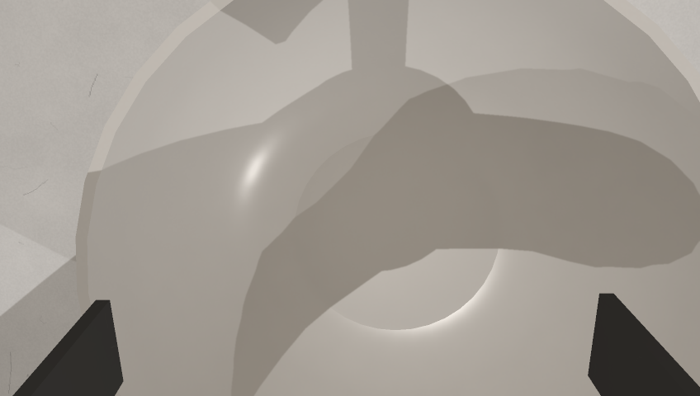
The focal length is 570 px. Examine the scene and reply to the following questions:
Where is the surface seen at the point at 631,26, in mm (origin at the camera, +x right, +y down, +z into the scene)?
(66, -40, 134)

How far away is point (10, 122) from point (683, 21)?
230 mm

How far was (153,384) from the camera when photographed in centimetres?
16.7

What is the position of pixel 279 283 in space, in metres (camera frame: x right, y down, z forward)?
(-0.025, 0.031, 0.203)

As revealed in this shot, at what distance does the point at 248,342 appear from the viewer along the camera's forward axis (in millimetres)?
195

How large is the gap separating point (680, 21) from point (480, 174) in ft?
0.267

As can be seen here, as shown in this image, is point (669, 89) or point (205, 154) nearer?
point (669, 89)

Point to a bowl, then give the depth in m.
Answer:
(394, 198), 0.197 m

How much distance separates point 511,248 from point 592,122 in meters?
0.053

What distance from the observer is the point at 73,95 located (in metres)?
0.194

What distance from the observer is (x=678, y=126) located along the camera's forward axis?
147 mm

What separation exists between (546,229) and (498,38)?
7.0 cm

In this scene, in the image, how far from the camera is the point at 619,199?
173 mm

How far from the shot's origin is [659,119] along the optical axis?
150 millimetres

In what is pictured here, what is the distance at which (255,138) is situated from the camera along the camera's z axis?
18.2 centimetres

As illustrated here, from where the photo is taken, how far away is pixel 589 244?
0.607ft

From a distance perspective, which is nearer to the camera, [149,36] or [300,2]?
[300,2]

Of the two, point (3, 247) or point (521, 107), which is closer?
point (521, 107)
